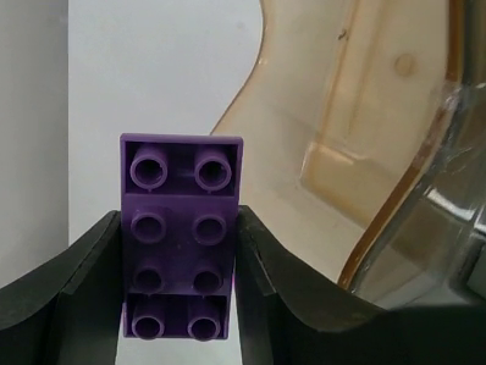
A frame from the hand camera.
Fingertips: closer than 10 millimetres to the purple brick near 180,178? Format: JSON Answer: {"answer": false}
